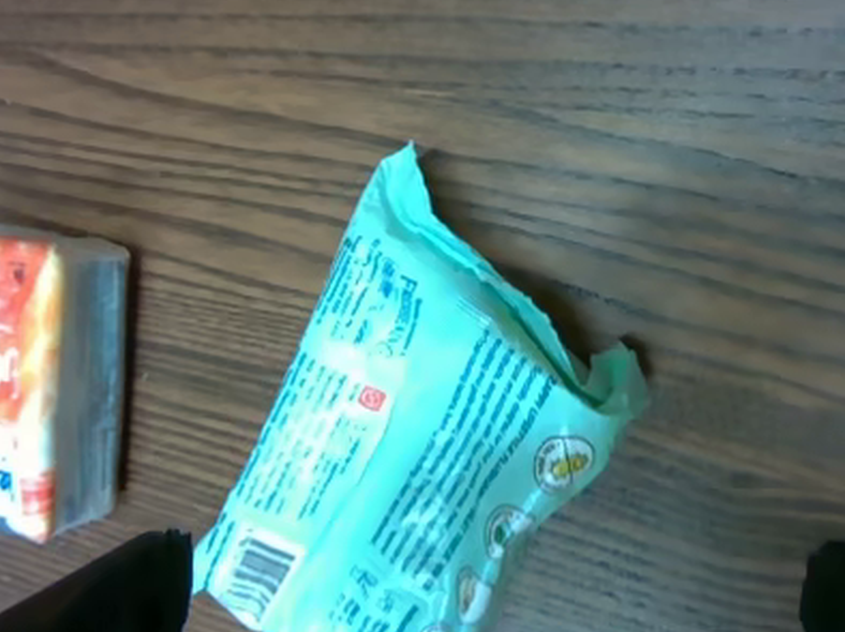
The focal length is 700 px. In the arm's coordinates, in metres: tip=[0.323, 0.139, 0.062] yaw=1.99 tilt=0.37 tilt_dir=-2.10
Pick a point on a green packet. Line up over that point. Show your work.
Green packet: at (447, 427)
Spot straight below the gripper: (544, 478)
Offset right in the image ≈ -0.020 m
Offset up in the image ≈ 0.007 m
Image right, in the arm's axes = (cos(yaw), sin(yaw)) = (cos(1.99), sin(1.99)) = (-0.407, 0.913)
Image up, in the arm's axes = (-sin(yaw), cos(yaw)) = (-0.913, -0.407)
Move = offset right · image right + offset up · image up = -0.020 · (-0.407, 0.913) + 0.007 · (-0.913, -0.407) = (0.002, -0.021) m
Target = tip + move = (0.323, 0.139) + (0.002, -0.021) = (0.325, 0.118) m
Length of the move = √(0.002² + (-0.021)²) = 0.021 m
Lined up already (within 0.02 m)? 0.021 ≥ 0.02, so no
